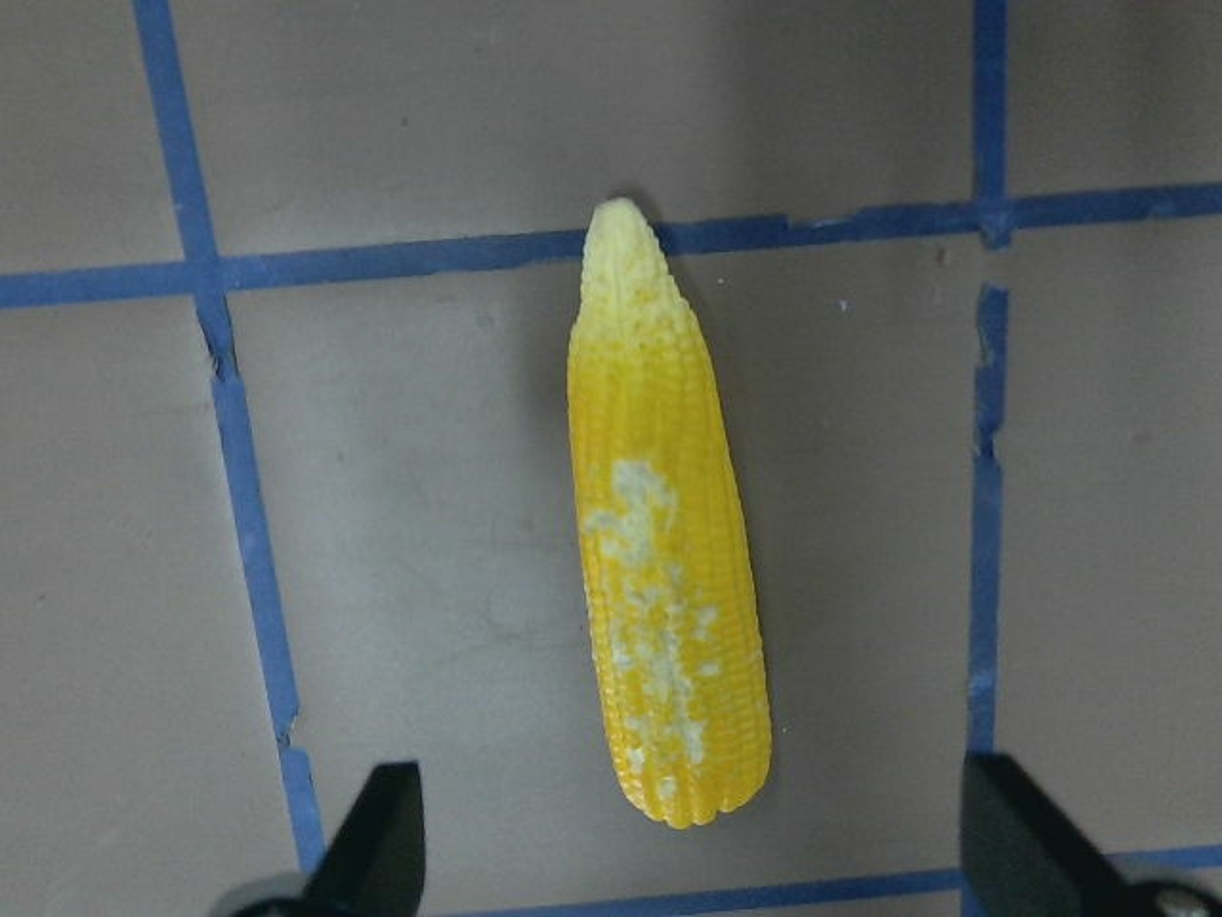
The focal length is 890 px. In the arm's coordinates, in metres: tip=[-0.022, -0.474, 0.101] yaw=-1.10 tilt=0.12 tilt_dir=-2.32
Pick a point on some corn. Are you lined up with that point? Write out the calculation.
Corn: pixel (659, 514)
Spot straight below the gripper: (650, 598)
Gap right in the picture: about 0.003 m
Gap up in the picture: about 0.024 m
Picture right, in the arm's axes = (cos(yaw), sin(yaw)) = (cos(-1.10), sin(-1.10)) = (0.454, -0.891)
Picture up, in the arm's axes = (-sin(yaw), cos(yaw)) = (0.891, 0.454)
Move = gap right * picture right + gap up * picture up = 0.003 * (0.454, -0.891) + 0.024 * (0.891, 0.454) = (0.023, 0.008) m
Target = tip + move = (-0.022, -0.474) + (0.023, 0.008) = (0.001, -0.466) m
Distance to move = sqrt(0.023^2 + 0.008^2) = 0.024 m
Lined up (within 0.02 m)? 0.024 >= 0.02, so no
